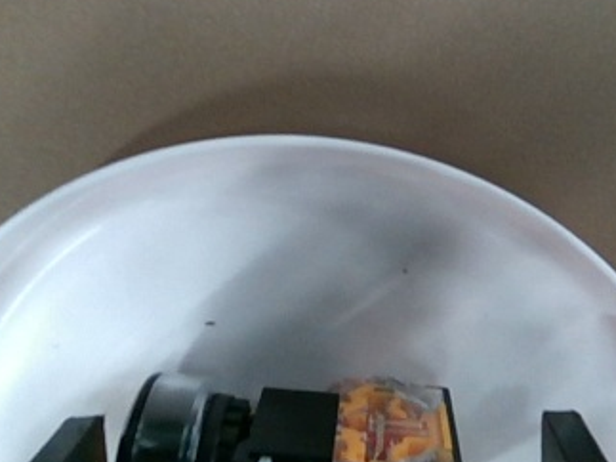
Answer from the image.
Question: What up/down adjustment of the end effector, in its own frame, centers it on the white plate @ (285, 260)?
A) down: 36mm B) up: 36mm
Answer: B

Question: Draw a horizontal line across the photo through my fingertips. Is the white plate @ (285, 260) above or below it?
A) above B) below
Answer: A

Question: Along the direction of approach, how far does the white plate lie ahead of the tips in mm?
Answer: 6mm

